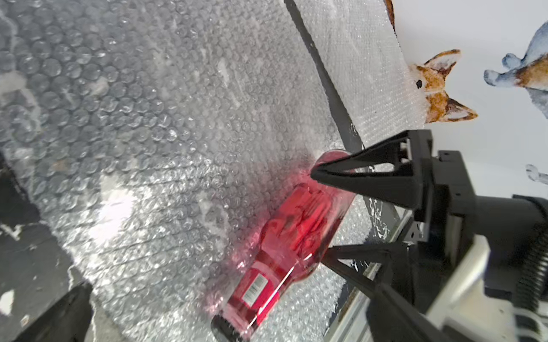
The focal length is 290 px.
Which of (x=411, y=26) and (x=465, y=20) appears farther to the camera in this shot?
(x=411, y=26)

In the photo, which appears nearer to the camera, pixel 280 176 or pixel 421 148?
pixel 421 148

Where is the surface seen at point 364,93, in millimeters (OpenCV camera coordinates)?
(141, -119, 478)

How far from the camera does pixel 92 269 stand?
0.162 metres

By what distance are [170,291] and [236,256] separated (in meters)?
0.064

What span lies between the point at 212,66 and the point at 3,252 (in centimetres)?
18.6

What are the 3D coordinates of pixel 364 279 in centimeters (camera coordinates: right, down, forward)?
(7.5, 8.6, 27.3)

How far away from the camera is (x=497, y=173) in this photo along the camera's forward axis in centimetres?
68.9

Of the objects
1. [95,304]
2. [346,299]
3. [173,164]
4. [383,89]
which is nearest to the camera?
[95,304]

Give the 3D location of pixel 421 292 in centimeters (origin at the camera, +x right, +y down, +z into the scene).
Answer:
(9.1, 7.1, 20.7)

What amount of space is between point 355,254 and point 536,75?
571mm

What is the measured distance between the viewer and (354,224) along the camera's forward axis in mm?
421

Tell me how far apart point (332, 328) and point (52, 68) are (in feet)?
1.191

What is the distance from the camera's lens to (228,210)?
246 mm

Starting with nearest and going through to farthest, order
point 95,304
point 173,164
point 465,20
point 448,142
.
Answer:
point 95,304
point 173,164
point 465,20
point 448,142

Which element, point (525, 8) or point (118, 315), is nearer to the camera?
point (118, 315)

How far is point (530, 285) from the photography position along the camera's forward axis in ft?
0.611

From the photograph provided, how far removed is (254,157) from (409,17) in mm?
600

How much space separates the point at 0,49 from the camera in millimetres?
128

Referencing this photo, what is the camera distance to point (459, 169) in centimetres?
20.9

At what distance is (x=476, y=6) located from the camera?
1.987 feet

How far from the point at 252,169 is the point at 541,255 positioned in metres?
0.192

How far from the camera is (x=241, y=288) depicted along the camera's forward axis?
221 mm
